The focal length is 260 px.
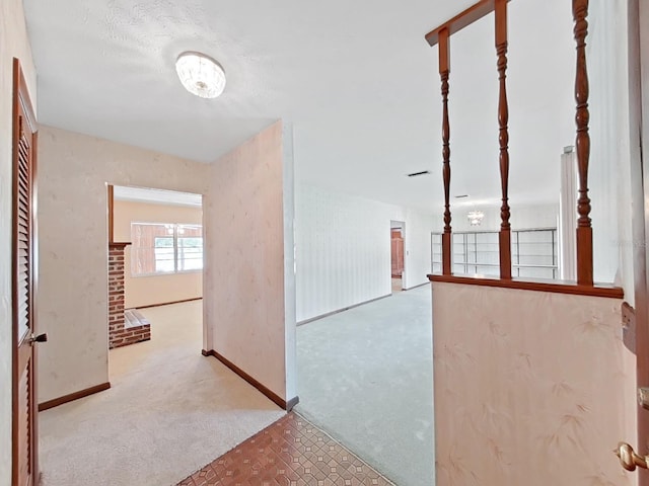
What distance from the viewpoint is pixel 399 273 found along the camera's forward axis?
994 centimetres

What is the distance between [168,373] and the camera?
2.69 meters

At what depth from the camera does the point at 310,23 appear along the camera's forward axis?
1229 mm

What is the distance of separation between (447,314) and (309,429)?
1394 mm

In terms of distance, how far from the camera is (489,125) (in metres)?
2.28

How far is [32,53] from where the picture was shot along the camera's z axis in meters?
1.38

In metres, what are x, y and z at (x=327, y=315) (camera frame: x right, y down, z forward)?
(0.05, 1.30, 4.75)

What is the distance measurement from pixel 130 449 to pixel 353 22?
2.76 meters

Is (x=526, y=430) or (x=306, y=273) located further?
(x=306, y=273)

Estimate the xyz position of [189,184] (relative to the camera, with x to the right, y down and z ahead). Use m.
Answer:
(-1.55, -0.67, 3.03)

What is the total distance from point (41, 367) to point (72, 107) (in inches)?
80.0

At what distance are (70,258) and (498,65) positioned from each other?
127 inches

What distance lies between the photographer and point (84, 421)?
1.95 m

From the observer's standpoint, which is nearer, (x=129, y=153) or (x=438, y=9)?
(x=438, y=9)

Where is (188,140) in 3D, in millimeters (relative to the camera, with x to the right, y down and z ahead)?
(-1290, -973, 2500)

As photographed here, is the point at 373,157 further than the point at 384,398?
Yes

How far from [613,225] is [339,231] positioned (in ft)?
14.1

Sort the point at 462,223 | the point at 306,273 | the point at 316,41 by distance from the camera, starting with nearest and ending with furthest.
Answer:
the point at 316,41
the point at 306,273
the point at 462,223

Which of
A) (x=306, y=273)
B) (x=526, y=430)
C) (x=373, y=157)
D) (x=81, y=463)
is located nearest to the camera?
(x=526, y=430)

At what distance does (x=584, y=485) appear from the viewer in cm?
83

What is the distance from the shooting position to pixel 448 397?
3.76 feet

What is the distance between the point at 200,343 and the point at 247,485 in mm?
2393

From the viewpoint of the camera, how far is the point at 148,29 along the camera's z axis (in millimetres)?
1258
